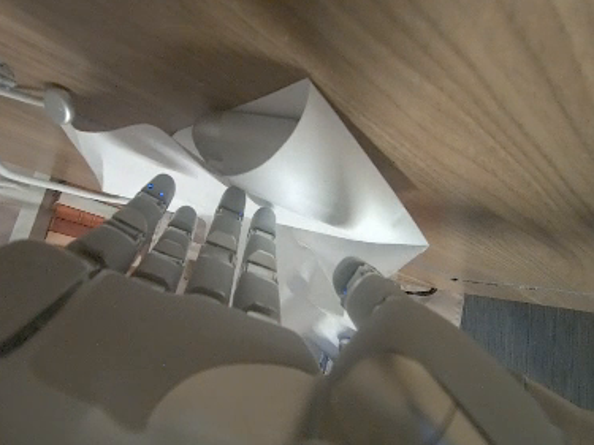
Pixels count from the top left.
[request] Which of the two, the surface at x=555, y=78 or the surface at x=46, y=121, is further from the camera?
[reply] Looks like the surface at x=46, y=121.
[request] The surface at x=418, y=37 or the surface at x=148, y=51: which one is farther away from the camera?
[reply] The surface at x=148, y=51 is more distant.
[request] Find which of the surface at x=350, y=2 and the surface at x=403, y=78 lies farther from the camera.
[reply] The surface at x=403, y=78 sits farther back.
[request] What is the distance between the camera and the surface at x=461, y=46?
[reply] I'd say 4.2 in.
